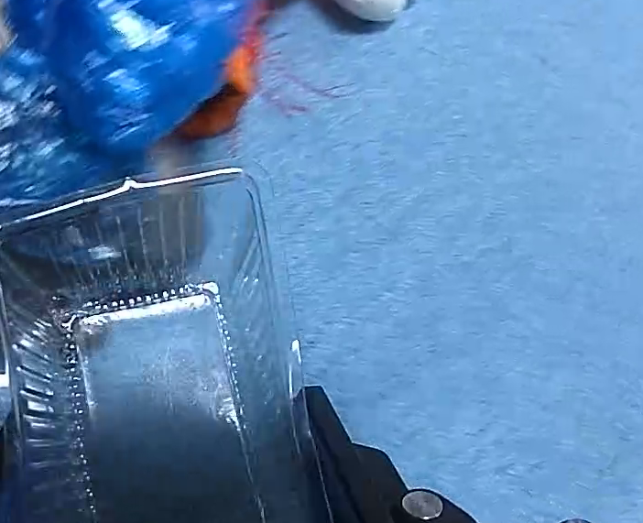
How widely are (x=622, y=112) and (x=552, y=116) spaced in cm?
3.5

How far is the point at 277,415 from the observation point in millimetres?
124

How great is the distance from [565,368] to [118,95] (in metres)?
0.129

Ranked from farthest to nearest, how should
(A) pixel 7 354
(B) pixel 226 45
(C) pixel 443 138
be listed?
1. (C) pixel 443 138
2. (B) pixel 226 45
3. (A) pixel 7 354

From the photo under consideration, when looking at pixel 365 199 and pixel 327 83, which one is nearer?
pixel 365 199

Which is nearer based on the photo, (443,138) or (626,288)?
(626,288)

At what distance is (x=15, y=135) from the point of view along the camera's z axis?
0.102 metres

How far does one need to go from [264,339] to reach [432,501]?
0.062 meters

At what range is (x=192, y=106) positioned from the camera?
0.416 feet

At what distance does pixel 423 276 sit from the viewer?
0.154 meters

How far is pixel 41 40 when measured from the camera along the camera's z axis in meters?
0.107

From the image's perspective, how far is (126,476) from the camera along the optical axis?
0.113 m

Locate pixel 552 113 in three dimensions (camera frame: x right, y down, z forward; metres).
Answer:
(0.087, -0.051, 0.189)

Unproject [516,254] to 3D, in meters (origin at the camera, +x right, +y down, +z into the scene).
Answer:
(0.058, -0.002, 0.159)

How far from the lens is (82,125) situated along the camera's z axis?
0.108 m

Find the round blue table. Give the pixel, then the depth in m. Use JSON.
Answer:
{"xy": [570, 195], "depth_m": 0.171}

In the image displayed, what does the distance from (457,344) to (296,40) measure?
5.03 inches

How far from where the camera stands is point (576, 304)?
151mm

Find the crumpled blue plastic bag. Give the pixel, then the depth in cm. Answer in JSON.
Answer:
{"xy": [121, 30], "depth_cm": 10.8}
